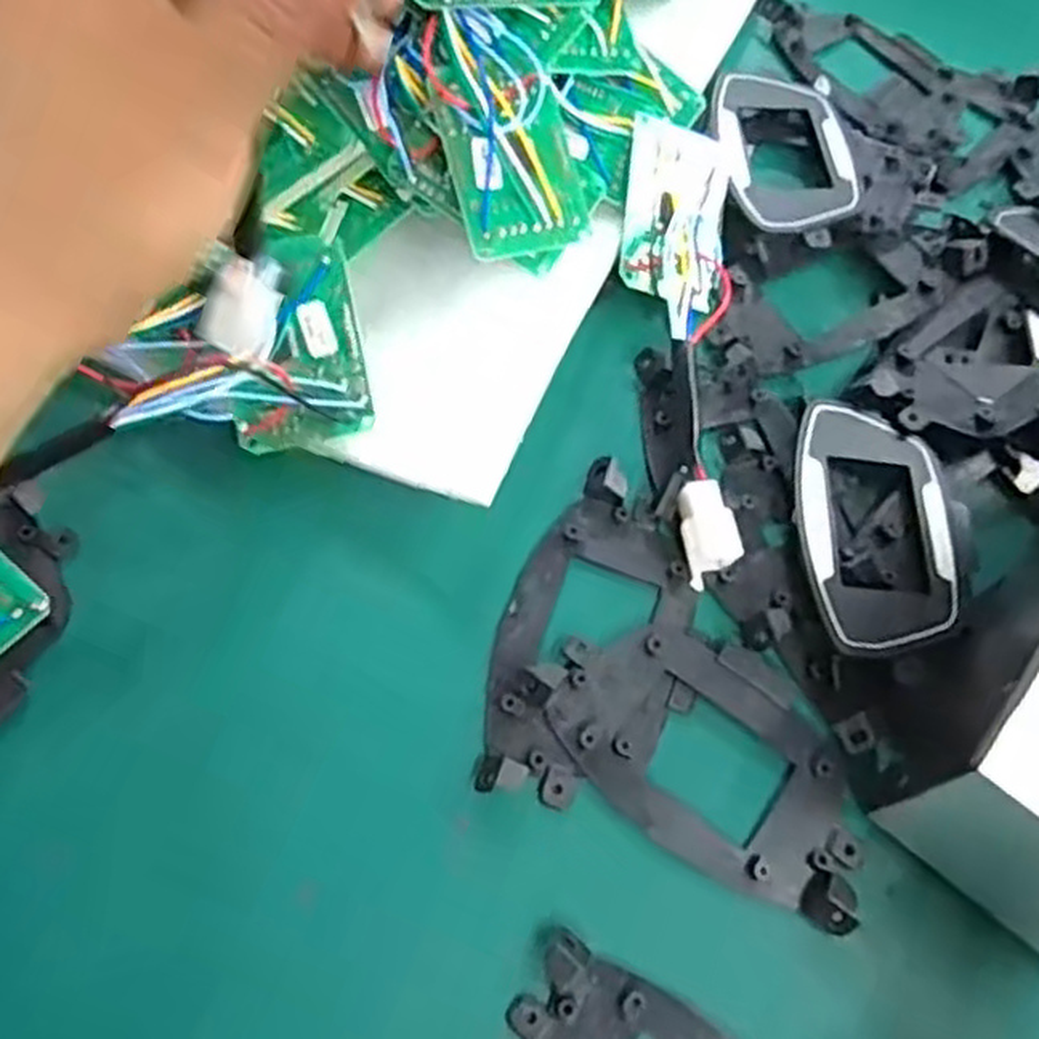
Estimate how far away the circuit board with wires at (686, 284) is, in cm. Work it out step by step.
Opposite edges: (671, 122), (689, 583)
Actual size: about 18.2 cm
Apparent size = sqrt((689 - 671)^2 + (583 - 122)^2) = 461 px
Focal length: about 970 px
Distance = focal length * actual size / apparent size = 970 * 18.2 / 461 = 38.3 cm
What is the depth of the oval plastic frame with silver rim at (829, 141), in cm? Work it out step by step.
Opposite edges: (783, 80), (783, 234)
Actual size: about 6.9 cm
Apparent size = 234 - 80 = 154 px
Distance = focal length * actual size / apparent size = 970 * 6.9 / 154 = 43.5 cm
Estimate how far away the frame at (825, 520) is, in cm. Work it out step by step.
Opposite edges: (833, 402), (888, 653)
Actual size: about 9.5 cm
Apparent size = sqrt((888 - 833)^2 + (653 - 402)^2) = 257 px
Distance = focal length * actual size / apparent size = 970 * 9.5 / 257 = 35.9 cm
